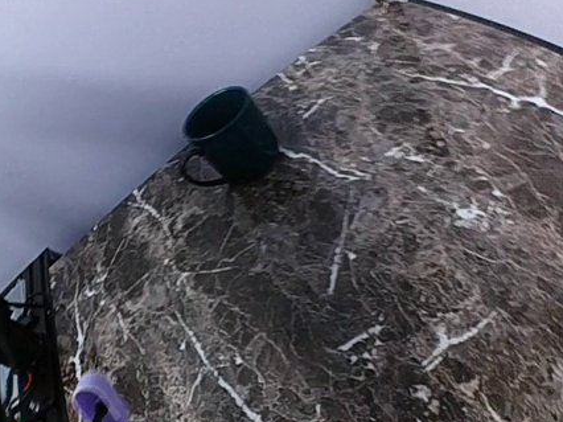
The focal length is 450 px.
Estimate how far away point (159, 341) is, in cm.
47.2
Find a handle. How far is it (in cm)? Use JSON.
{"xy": [183, 166], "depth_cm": 62.9}
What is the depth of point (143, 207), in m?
0.627
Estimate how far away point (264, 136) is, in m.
0.501
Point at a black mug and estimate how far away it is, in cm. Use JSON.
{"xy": [229, 132], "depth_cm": 47.1}
